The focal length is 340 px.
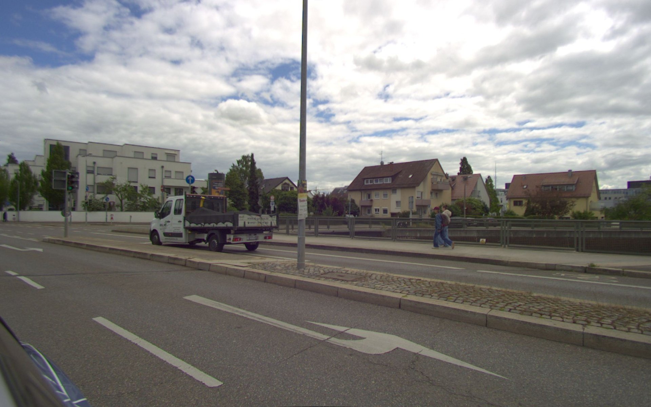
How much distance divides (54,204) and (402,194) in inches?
2175

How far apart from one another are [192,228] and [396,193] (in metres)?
48.8

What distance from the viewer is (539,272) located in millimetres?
8823

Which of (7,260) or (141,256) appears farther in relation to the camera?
(7,260)

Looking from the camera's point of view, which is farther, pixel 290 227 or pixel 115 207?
pixel 115 207

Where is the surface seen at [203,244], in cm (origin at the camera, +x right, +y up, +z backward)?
(-461, -161, -1330)

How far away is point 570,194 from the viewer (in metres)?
62.0

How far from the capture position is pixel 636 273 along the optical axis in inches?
330

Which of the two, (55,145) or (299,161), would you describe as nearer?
(299,161)

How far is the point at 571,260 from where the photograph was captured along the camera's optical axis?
9.99 m

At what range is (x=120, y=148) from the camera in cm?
5646

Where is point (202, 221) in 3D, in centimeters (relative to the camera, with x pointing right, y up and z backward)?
(-445, -70, -1273)

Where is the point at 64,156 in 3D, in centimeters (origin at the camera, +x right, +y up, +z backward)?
(-3916, 677, -5179)

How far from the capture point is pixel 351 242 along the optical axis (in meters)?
16.0

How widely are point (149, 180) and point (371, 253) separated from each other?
173ft

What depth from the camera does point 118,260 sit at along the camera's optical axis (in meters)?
10.4

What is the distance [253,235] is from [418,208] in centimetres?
4798

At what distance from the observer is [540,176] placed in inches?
2719

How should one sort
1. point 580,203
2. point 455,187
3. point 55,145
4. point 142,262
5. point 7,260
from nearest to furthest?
point 142,262
point 7,260
point 55,145
point 580,203
point 455,187

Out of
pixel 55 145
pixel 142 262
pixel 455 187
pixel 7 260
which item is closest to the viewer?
pixel 142 262

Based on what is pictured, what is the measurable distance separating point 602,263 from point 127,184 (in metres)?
54.5

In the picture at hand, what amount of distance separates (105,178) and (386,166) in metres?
48.2

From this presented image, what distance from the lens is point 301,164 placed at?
7.40 meters
